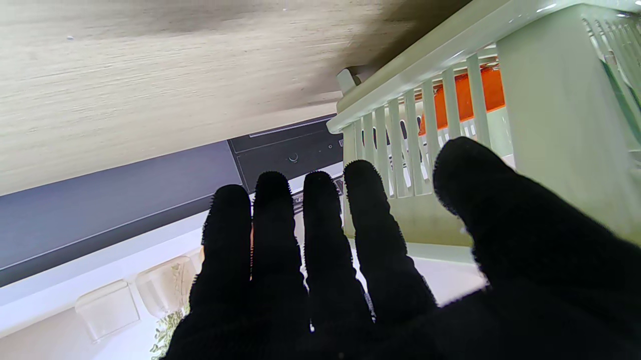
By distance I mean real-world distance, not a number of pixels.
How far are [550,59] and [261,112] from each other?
31.0 centimetres

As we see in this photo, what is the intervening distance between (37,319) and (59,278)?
5.4cm

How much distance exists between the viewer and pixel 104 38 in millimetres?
151

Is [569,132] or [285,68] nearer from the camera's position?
[569,132]

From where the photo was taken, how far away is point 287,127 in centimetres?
56.6

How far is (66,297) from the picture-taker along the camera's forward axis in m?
0.38

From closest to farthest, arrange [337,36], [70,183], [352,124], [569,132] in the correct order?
[569,132] → [337,36] → [352,124] → [70,183]

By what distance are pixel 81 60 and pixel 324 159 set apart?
1.572 ft

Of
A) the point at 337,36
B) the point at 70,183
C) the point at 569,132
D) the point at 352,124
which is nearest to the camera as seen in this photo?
the point at 569,132

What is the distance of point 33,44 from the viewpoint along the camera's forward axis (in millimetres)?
137

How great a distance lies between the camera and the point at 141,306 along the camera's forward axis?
0.41 meters

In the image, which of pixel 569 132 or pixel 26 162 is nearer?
pixel 569 132

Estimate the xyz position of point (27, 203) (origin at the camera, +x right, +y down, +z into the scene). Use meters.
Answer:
(-0.441, 0.039, 0.399)

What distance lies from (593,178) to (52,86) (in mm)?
318

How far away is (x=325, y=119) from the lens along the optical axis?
24.22 inches

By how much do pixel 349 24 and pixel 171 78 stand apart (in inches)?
5.92

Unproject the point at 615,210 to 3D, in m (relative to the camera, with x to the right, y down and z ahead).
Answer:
(0.137, 0.015, 0.127)

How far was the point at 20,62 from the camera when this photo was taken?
0.478 ft

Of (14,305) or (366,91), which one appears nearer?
(366,91)

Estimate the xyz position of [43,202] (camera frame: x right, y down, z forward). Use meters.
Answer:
(-0.422, 0.037, 0.406)

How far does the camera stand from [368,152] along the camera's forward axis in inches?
10.73

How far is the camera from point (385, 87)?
0.779 feet

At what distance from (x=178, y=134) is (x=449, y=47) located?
319 millimetres
